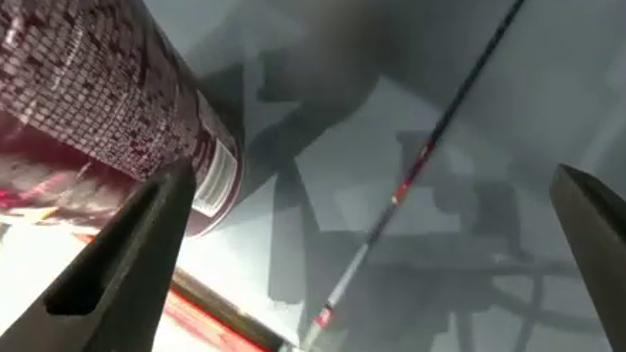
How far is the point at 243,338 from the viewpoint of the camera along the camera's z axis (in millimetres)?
197

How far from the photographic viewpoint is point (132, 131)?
115 millimetres

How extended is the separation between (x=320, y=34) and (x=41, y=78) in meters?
0.163

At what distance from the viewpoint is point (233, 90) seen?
225 millimetres

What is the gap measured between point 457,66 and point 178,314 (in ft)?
0.568

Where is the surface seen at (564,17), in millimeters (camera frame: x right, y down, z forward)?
(129, -81, 231)

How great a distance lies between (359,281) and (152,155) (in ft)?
0.360

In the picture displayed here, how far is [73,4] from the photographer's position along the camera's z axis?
89mm

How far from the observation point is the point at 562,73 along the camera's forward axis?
0.735 feet

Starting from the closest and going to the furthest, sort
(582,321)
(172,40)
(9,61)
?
(9,61), (582,321), (172,40)

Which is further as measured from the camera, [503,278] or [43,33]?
[503,278]

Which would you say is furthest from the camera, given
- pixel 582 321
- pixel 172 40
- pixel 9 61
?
pixel 172 40

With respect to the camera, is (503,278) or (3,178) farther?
(503,278)

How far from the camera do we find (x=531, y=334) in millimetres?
193

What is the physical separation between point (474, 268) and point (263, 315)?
0.095m

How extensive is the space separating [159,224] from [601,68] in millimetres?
225

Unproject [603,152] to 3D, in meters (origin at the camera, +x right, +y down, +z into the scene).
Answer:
(0.139, -0.011, 0.214)

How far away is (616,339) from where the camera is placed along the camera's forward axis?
0.088m

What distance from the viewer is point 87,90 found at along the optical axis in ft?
0.318

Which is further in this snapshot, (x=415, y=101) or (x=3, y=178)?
(x=415, y=101)

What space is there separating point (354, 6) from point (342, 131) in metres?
0.067

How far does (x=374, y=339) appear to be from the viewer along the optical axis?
194 mm

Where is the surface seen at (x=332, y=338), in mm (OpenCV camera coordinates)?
(8, 69, 195)
